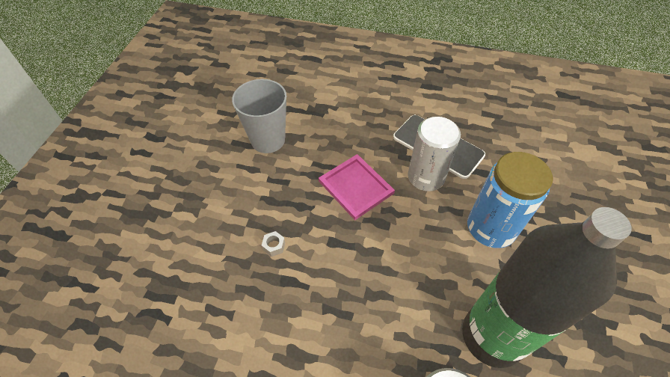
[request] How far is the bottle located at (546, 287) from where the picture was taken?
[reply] 38.4 cm
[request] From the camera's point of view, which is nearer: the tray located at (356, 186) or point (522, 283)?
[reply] point (522, 283)
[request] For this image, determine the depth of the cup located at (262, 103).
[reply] 77.6 cm
